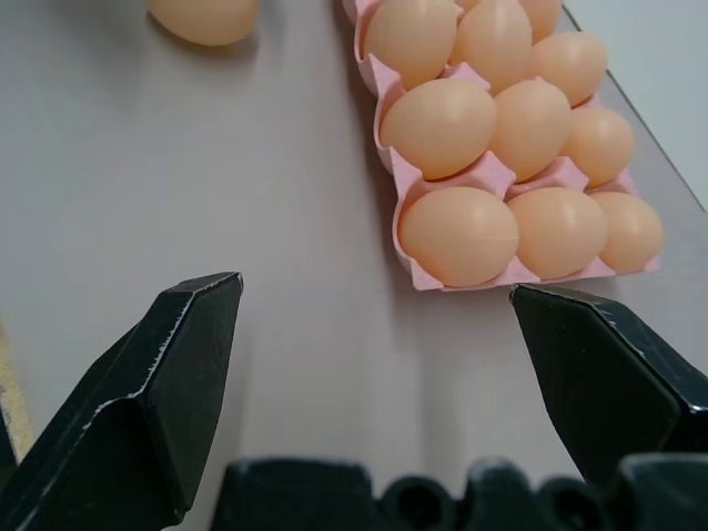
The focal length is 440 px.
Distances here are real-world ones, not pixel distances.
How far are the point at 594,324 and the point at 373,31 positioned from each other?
16.7 cm

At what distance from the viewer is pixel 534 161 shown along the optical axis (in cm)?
19.3

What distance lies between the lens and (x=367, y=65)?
190 millimetres

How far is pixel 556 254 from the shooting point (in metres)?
0.177

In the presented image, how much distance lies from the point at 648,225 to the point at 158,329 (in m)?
0.206

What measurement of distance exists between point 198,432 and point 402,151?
0.136 metres

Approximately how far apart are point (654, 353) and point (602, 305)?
0.011 metres

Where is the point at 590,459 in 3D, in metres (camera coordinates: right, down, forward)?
(0.041, 0.034, 0.076)

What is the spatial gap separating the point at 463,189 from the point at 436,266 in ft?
0.108

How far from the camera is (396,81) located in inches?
7.25

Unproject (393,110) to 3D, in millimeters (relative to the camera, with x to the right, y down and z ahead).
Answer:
(16, -64, 181)

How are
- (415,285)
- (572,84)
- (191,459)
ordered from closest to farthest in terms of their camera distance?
1. (191,459)
2. (415,285)
3. (572,84)

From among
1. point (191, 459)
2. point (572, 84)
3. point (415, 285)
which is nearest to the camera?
point (191, 459)

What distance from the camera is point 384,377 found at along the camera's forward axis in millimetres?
165

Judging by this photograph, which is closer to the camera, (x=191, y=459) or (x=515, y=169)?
(x=191, y=459)

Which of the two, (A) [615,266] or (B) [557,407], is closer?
(B) [557,407]

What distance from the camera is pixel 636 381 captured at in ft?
0.210

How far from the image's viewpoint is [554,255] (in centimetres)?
17.7

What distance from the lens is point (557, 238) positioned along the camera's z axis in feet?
0.578

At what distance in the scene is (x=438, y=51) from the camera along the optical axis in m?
0.191

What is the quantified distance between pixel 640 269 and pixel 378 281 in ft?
0.405

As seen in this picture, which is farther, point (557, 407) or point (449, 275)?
point (449, 275)

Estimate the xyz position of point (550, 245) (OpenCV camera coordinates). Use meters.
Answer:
(0.079, -0.008, 0.177)
